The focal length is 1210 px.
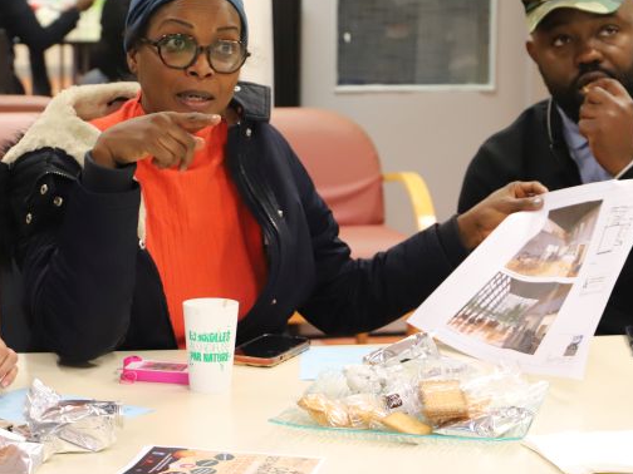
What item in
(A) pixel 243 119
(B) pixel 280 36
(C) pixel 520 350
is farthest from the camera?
(B) pixel 280 36

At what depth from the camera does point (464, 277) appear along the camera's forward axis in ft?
6.06

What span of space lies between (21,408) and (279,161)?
72 centimetres

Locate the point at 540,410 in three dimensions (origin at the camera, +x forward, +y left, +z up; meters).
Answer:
(1.53, -0.29, -0.22)

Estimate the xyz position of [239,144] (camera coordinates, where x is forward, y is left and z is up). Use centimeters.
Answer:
(206, 13, 16)

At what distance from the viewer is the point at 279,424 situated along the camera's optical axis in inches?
58.2

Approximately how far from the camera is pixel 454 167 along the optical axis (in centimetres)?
558

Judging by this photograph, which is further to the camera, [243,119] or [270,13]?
[270,13]

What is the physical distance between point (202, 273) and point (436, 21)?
373cm

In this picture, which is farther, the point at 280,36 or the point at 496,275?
the point at 280,36

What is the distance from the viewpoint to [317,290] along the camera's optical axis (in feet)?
7.26

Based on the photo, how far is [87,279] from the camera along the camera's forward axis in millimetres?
1778

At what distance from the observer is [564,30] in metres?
2.30

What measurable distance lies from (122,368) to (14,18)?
3777 mm

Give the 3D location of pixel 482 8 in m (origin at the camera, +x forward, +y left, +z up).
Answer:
(5.58, -0.77, 1.06)

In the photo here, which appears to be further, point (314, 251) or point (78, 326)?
point (314, 251)

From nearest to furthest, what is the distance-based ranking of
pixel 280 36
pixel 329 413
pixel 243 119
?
1. pixel 329 413
2. pixel 243 119
3. pixel 280 36

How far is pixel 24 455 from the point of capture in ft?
4.21

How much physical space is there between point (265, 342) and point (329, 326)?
380 millimetres

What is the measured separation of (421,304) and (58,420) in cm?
81

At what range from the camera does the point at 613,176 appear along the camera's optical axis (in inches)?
86.9

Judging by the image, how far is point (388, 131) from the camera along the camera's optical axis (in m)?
5.55

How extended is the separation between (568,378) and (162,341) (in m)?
0.68
